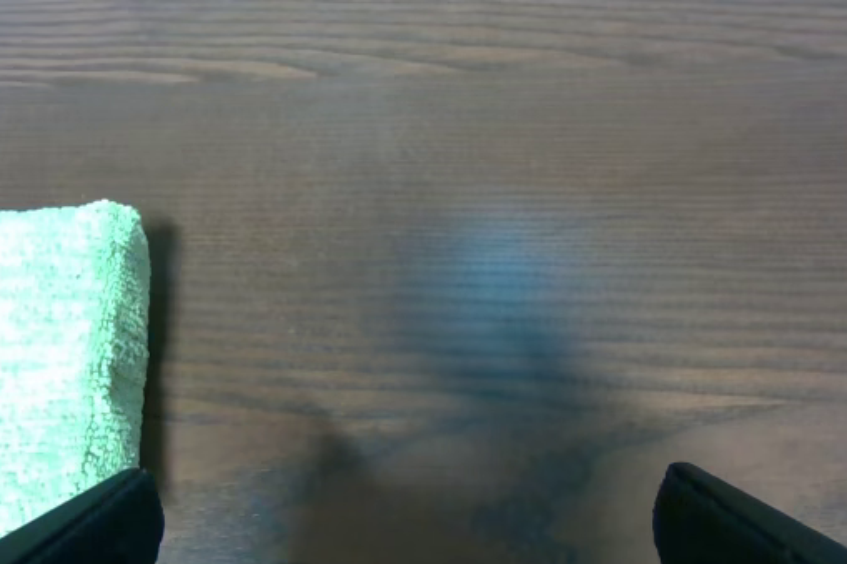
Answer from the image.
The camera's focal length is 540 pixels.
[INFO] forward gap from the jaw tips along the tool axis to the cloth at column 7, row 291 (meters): 0.081
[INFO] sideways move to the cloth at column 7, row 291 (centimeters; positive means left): 12.2
